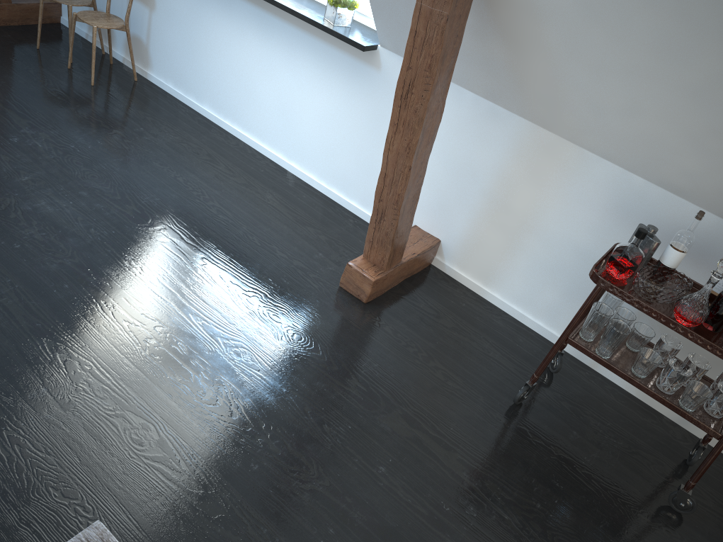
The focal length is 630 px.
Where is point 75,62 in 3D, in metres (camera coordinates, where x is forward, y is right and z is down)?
(4.37, -1.99, -1.45)

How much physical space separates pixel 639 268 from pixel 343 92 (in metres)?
1.84

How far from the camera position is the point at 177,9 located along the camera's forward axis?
4.05m

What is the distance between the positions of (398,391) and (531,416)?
0.60m

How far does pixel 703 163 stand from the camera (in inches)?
92.7

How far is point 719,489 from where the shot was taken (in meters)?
2.67

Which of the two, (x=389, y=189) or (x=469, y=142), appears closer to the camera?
(x=389, y=189)

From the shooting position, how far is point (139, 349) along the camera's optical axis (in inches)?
97.0

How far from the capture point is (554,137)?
285cm

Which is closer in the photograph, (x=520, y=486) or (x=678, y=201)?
(x=520, y=486)

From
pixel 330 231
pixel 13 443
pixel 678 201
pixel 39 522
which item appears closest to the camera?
pixel 39 522

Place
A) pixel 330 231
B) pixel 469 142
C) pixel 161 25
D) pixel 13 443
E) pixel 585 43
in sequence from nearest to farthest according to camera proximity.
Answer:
pixel 13 443, pixel 585 43, pixel 469 142, pixel 330 231, pixel 161 25

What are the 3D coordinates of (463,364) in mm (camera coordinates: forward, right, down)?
(2890, 469, 430)

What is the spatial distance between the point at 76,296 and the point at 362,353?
1228 mm

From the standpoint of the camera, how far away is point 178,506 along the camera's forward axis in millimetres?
1990

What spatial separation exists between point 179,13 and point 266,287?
217cm

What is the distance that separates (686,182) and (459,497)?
1525mm

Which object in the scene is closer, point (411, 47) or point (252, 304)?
point (411, 47)

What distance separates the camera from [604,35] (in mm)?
2159

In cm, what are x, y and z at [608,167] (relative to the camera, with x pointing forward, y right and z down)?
(275, 108, -45)

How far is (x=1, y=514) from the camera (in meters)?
1.83

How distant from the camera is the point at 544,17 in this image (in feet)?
7.48

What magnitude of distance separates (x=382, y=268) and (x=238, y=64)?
1746mm
